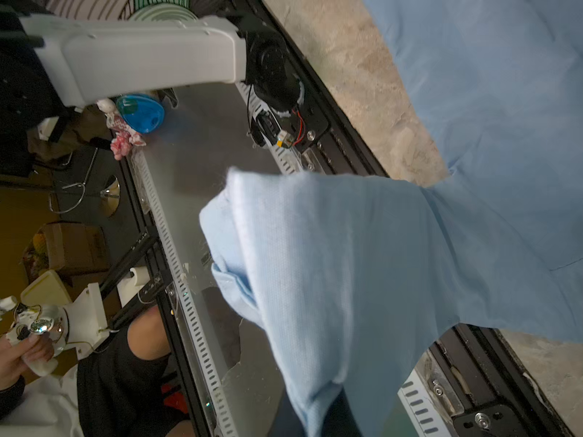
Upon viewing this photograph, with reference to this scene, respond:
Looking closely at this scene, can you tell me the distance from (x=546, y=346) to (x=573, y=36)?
1.075 ft

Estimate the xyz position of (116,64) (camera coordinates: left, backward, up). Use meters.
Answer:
(0.172, -0.256, 0.143)

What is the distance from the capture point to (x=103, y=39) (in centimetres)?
24.2

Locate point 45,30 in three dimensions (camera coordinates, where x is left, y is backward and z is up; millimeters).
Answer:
(210, -227, 152)

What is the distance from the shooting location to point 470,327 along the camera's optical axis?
0.293m

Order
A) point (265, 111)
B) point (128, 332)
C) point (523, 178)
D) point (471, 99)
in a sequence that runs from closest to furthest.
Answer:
point (523, 178) → point (471, 99) → point (265, 111) → point (128, 332)

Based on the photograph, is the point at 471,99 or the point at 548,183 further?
the point at 471,99

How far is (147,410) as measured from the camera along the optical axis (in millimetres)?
75

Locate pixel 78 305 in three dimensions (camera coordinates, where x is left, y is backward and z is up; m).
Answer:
(0.563, -0.705, -0.216)

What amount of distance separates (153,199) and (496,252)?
727 millimetres

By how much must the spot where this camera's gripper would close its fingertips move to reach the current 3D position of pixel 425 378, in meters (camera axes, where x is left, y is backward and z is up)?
(-0.170, -0.219, -0.149)

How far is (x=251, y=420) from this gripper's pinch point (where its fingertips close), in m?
0.484

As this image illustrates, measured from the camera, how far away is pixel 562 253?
9.77 inches

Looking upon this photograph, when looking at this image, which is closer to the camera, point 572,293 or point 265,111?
point 572,293

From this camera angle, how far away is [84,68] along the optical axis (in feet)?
0.801

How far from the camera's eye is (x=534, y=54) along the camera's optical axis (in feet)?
0.866

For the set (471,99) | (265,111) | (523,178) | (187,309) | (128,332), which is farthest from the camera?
(128,332)

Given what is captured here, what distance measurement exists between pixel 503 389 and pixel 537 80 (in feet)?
1.129

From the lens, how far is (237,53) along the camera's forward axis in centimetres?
30.9

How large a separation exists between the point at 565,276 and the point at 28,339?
857 mm

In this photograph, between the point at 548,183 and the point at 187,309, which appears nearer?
the point at 548,183

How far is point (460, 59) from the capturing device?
0.307 m

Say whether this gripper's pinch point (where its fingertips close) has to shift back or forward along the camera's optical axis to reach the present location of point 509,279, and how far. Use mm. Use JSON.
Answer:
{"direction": "forward", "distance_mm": 171}

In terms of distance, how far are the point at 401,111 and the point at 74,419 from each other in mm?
1042

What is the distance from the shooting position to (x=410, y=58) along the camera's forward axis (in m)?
0.344

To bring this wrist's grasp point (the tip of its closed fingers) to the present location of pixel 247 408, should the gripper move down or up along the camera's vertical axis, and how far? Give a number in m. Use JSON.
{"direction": "down", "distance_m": 0.284}

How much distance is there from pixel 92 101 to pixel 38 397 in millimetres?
869
